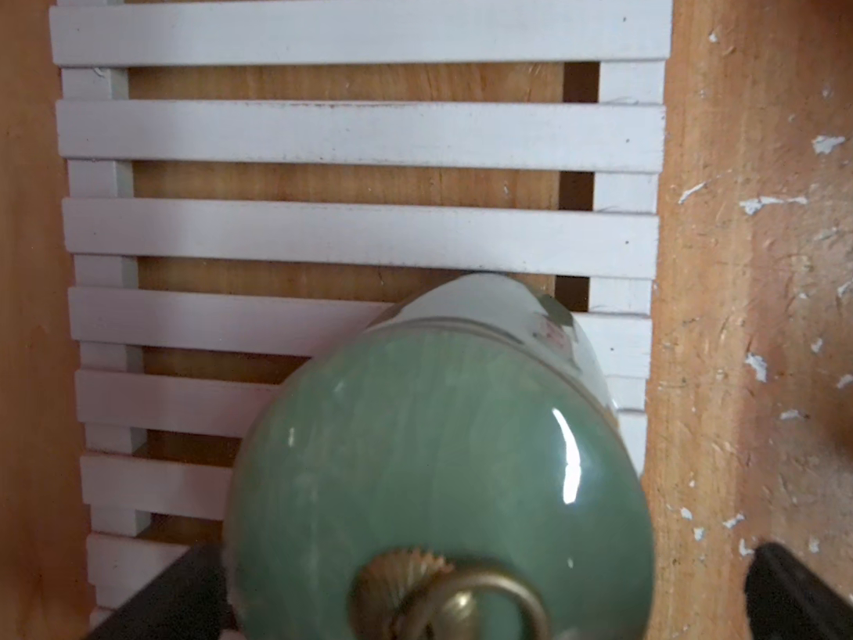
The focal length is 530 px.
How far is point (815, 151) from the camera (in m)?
0.171
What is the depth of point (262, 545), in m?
0.090
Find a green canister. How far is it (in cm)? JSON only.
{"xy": [440, 524], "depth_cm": 8.2}
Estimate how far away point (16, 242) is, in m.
0.217
